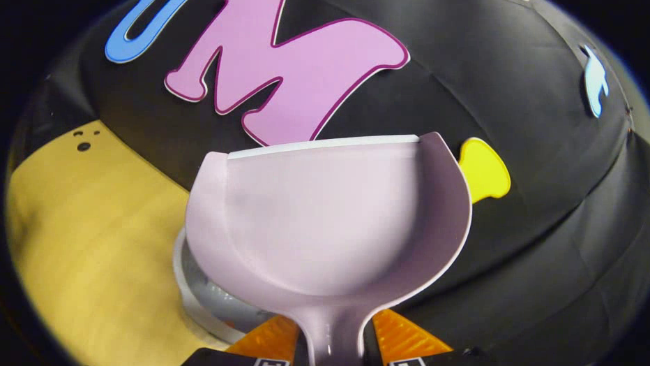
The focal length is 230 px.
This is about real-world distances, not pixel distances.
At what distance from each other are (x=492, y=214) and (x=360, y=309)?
0.46m

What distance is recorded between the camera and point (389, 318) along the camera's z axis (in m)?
0.10

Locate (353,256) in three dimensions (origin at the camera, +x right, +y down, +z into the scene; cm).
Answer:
(2.1, 6.2, 15.8)

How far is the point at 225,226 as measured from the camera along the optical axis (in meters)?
0.17

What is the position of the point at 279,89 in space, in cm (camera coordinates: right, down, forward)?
(-8.0, -18.5, 35.3)

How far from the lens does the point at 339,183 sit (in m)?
0.18

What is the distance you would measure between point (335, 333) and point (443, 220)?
0.388 ft

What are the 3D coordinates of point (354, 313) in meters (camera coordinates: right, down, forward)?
(0.016, 0.081, 0.103)

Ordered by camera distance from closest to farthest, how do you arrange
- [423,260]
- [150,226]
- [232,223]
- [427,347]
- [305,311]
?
[427,347] < [305,311] < [423,260] < [232,223] < [150,226]

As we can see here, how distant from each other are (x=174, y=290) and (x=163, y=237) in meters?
0.15

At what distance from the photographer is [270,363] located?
5.6cm

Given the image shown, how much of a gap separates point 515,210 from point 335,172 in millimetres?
482

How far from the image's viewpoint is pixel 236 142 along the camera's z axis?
0.43 meters

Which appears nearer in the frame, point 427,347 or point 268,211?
point 427,347

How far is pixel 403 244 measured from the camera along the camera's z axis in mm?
157

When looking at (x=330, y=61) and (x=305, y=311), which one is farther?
(x=330, y=61)

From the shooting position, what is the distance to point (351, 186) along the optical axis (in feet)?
0.59

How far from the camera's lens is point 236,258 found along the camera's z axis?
0.15 m

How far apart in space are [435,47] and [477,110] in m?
0.15

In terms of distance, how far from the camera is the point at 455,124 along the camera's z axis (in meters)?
0.34

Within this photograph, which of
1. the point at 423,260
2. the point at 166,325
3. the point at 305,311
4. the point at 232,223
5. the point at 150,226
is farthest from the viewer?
the point at 150,226

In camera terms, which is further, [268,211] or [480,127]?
[480,127]

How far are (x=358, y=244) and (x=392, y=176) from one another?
0.07 metres
